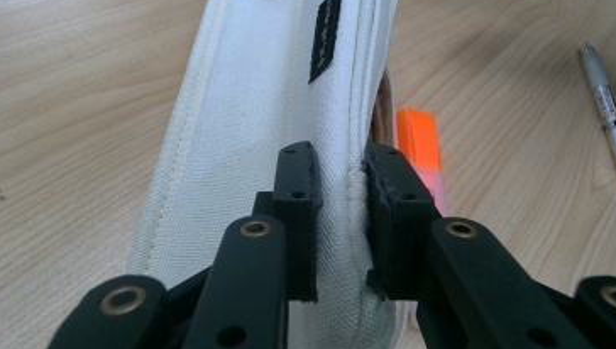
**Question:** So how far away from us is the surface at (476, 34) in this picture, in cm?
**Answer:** 29.2 centimetres.

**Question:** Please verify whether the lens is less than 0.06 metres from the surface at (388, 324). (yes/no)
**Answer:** No.

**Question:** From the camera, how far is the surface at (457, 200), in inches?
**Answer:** 8.2 inches.

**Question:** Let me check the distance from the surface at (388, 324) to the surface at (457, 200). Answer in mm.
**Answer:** 134 millimetres.

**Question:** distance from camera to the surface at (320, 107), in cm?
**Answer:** 12.1 centimetres.

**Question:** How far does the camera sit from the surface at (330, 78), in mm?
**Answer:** 123 millimetres.

